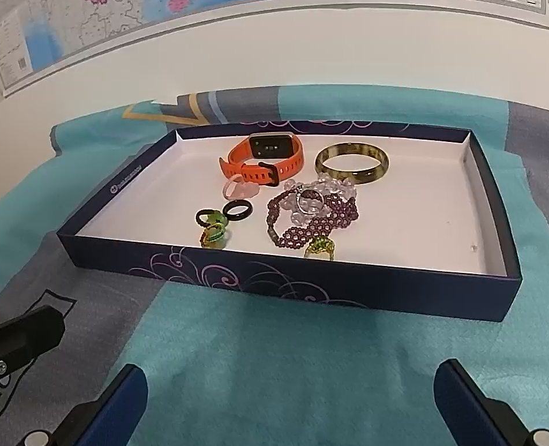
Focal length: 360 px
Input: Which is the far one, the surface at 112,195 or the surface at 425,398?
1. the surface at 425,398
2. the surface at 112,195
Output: 2.
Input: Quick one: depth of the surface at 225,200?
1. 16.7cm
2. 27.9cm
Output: 2.
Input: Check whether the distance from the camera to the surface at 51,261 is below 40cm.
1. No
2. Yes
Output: 2.
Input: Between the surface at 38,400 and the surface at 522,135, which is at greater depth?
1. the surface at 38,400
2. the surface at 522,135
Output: 2.
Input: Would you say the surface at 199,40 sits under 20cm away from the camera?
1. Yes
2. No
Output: 2.
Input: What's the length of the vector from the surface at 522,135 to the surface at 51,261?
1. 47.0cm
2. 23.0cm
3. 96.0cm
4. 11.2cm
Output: 1.
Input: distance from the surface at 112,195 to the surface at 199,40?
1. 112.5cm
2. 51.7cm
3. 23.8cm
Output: 3.
